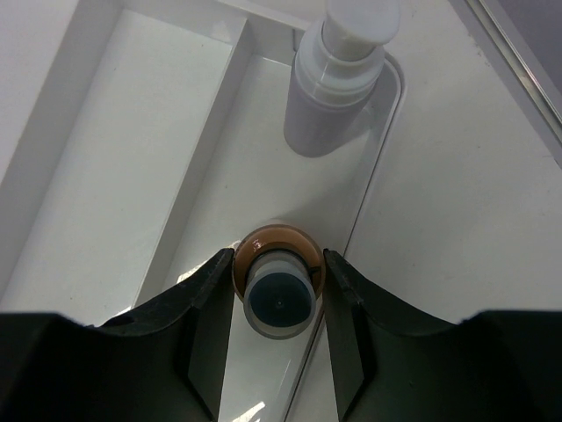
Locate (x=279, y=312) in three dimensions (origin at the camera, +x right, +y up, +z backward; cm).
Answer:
(0.1, -3.1, -10.5)

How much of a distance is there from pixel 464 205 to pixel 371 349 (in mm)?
153

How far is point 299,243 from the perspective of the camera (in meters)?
0.130

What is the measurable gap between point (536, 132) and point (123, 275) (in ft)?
0.798

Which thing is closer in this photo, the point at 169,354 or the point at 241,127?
the point at 169,354

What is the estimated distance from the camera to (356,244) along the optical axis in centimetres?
19.0

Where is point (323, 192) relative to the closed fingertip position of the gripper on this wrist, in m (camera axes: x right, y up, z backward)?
(0.025, 0.030, -0.039)

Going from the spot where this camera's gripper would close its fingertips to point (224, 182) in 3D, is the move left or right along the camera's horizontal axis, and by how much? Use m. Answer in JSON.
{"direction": "left", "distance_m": 0.029}

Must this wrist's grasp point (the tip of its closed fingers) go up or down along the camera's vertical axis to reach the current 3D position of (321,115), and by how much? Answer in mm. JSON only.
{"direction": "up", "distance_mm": 55}

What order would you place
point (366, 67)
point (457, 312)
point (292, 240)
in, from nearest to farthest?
point (366, 67) → point (292, 240) → point (457, 312)

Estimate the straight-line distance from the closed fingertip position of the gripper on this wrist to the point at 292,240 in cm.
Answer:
2.1

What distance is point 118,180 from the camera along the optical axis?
0.189 metres

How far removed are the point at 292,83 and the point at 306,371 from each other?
0.478ft

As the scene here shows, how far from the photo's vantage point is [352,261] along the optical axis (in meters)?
0.189

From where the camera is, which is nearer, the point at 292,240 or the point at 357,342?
the point at 357,342

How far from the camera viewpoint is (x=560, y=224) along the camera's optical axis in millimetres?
190

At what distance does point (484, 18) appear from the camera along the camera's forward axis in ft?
0.672

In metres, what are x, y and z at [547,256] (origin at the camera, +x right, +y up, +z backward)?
(0.149, -0.026, -0.188)

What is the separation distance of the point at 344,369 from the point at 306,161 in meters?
0.117

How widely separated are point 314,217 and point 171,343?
129 mm

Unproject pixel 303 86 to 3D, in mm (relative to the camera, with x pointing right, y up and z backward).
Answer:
(8, 41, -115)

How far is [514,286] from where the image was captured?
7.38 inches

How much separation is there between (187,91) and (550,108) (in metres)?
0.210

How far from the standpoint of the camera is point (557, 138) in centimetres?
19.7

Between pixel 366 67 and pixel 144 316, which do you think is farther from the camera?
pixel 366 67

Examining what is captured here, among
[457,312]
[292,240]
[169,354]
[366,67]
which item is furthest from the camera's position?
[457,312]

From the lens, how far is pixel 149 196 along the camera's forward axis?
0.188 m
